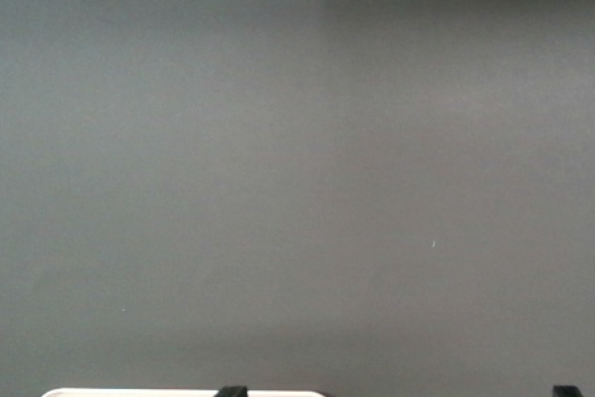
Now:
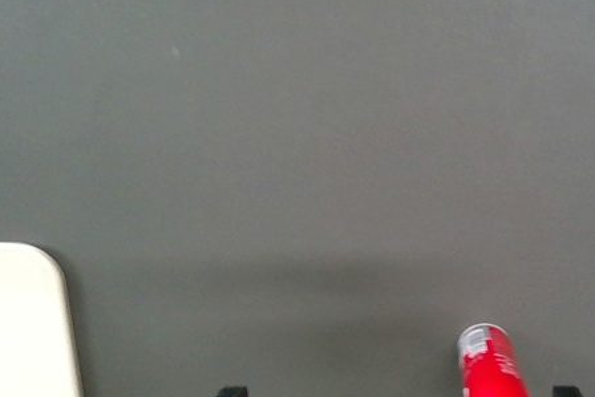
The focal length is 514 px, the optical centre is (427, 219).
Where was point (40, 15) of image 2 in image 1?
[339, 223]
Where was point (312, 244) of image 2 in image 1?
[536, 387]
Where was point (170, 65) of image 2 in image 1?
[430, 254]
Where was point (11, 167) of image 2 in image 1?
[306, 333]
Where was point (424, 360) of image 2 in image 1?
out of view
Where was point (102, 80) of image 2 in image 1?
[379, 266]
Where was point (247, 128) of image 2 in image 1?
[486, 297]
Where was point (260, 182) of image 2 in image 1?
[496, 339]
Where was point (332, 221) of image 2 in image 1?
[552, 368]
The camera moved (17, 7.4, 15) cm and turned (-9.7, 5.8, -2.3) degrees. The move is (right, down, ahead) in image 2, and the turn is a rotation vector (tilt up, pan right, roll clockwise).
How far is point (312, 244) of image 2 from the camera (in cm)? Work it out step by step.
Same point in image 1: (536, 387)
Lens distortion: small
Without the rotation = (536, 387) rotated by (9.7, -5.8, 2.3) degrees = (475, 296)
Parallax in x = 475 − 312 = 163 px
Pixels from centre = 475 − 427 = 48 px
Depth = (focal length × move right − pixels from centre × move ahead) / parallax = (514 × 17 − 48 × 15) / 163 = (8738 − 720) / 163 = 8018 / 163 = 49.2 cm
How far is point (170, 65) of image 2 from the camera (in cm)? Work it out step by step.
Same point in image 1: (430, 254)
Lens distortion: small
Without the rotation = (430, 254) rotated by (9.7, -5.8, 2.3) degrees = (378, 166)
Parallax in x = 378 − 170 = 208 px
Pixels from centre = 378 − 427 = -49 px
Depth = (focal length × move right − pixels from centre × move ahead) / parallax = (514 × 17 − (-49) × 15) / 208 = (8738 − (-735)) / 208 = 9473 / 208 = 45.5 cm
